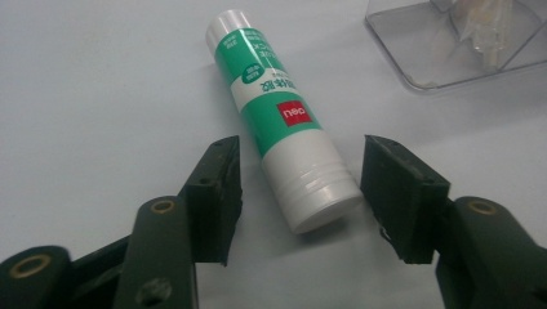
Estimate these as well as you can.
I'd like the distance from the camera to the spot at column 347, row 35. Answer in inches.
About 5.9in
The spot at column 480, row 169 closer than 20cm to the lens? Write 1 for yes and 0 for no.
1
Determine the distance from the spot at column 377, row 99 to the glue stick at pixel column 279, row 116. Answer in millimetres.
About 58mm
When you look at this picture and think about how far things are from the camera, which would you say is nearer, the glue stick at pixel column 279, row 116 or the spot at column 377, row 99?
The glue stick at pixel column 279, row 116
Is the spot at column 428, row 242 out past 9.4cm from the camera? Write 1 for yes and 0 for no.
0
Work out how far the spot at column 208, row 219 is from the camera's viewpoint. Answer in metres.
About 0.068m
